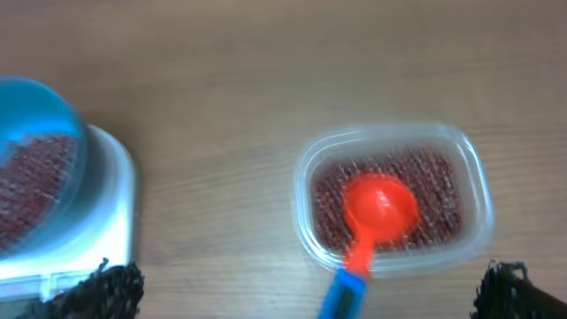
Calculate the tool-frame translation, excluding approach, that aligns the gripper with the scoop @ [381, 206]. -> right by 6.3 cm, then down by 10.6 cm
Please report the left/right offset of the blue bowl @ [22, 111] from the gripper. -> left by 29.5 cm
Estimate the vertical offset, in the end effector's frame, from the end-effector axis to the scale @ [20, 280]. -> down by 18.2 cm
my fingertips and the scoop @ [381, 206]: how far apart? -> around 24.0 cm
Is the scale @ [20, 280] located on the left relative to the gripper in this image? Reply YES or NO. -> YES
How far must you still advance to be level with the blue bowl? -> around 26.1 cm
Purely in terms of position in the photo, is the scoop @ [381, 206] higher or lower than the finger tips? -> higher
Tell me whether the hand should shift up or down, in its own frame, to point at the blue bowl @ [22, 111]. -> down
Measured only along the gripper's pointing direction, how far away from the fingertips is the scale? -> around 18.6 cm
